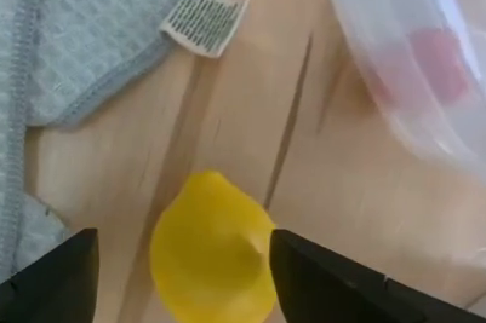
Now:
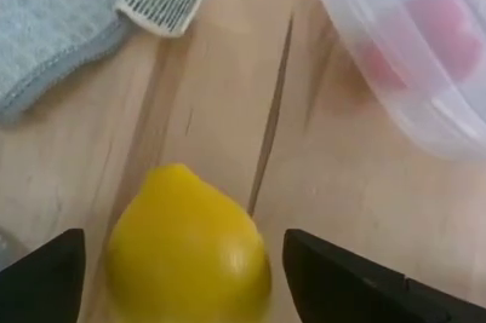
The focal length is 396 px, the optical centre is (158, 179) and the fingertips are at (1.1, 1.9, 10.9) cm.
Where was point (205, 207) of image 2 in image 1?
[235, 210]
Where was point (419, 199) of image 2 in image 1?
[409, 198]
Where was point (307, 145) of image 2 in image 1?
[317, 151]
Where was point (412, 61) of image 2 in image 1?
[409, 87]
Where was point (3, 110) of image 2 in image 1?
[66, 118]
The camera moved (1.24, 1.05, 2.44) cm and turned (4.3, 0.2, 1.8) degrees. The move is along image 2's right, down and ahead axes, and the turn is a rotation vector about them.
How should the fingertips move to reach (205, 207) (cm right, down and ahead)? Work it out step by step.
Same point in image 1: (235, 210)
Lens distortion: small
Corrected for the turn = (235, 210) rotated by (-4.3, -0.2, -1.8) degrees = (236, 238)
Disparity in x = 236 − 205 = 31 px
Pixels from centre = 236 − 158 = 78 px
Depth = (focal length × move right − pixels from centre × move ahead) ÷ disparity = (396 × 1.24 − 78 × 2.44) ÷ 31 = (491.04 − 190.32) ÷ 31 = 300.72 ÷ 31 = 9.7 cm
Right of the camera = (x − centre x) × depth ÷ focal length = (205 − 158) × 9.7 ÷ 396 = 1.2 cm
Down from the camera = (y − centre y) × depth ÷ focal length = (207 − 179) × 9.7 ÷ 396 = 0.7 cm
Offset = (right, down, depth) − fingertips = (1.2, 0.7, 9.7) − (1.1, 1.9, 10.9) = (0.1, -1.2, -1.2) cm
Between the fingers? maybe
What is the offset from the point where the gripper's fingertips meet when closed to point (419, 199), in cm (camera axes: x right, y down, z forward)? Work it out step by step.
Same point in image 1: (409, 198)
Lens distortion: small
Corrected for the turn = (409, 198) rotated by (-4.3, -0.2, -1.8) degrees = (409, 220)
Disparity in y = 220 − 199 = 21 px
Pixels from centre = 220 − 179 = 41 px
Depth = (focal length × move down − pixels from centre × move ahead) ÷ disparity = (396 × 1.05 − 41 × 2.44) ÷ 21 = (415.8 − 100.04) ÷ 21 = 315.76 ÷ 21 = 15.0 cm
Right of the camera = (x − centre x) × depth ÷ focal length = (419 − 158) × 15.0 ÷ 396 = 9.9 cm
Down from the camera = (y − centre y) × depth ÷ focal length = (199 − 179) × 15.0 ÷ 396 = 0.8 cm
Offset = (right, down, depth) − fingertips = (9.9, 0.8, 15.0) − (1.1, 1.9, 10.9) = (8.8, -1.1, 4.1) cm
Between the fingers? no
